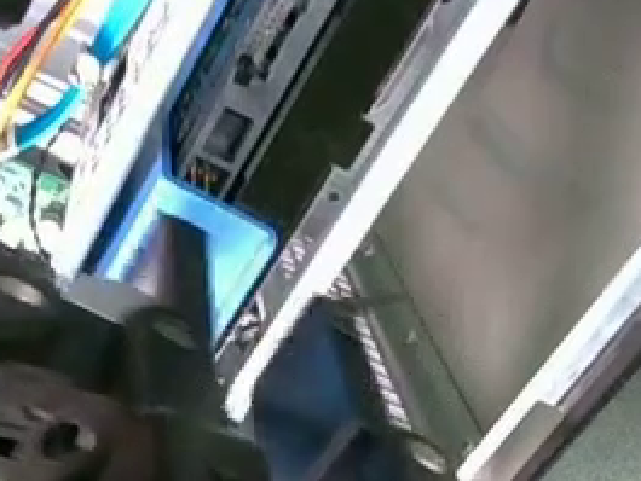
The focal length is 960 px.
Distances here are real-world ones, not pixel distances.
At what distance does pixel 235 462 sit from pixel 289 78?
0.075 meters

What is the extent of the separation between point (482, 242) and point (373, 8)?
0.113 meters

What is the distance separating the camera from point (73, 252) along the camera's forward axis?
0.543 feet

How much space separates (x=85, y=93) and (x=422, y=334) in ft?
0.349

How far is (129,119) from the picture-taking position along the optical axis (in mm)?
157

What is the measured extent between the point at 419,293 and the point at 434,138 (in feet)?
0.194

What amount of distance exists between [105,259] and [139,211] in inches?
0.49

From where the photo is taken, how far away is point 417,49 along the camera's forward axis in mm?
154

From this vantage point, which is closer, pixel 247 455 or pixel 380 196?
pixel 247 455

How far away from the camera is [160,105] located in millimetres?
156

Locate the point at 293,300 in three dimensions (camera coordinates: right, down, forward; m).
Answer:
(-0.005, 0.011, 0.167)

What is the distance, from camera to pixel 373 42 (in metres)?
0.152

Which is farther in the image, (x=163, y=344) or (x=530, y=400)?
(x=530, y=400)

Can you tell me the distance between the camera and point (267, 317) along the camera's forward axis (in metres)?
0.168

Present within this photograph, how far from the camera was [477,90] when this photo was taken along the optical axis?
29.5cm

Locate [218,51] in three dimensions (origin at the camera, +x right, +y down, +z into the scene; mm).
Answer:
(-16, -29, 154)

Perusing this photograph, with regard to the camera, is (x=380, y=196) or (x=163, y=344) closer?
(x=163, y=344)

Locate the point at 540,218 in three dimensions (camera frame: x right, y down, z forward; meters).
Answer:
(0.049, -0.004, 0.232)

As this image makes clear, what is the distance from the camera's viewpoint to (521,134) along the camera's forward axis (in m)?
0.259

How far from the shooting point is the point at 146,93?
6.10 inches

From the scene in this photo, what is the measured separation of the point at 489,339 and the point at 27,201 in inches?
5.79
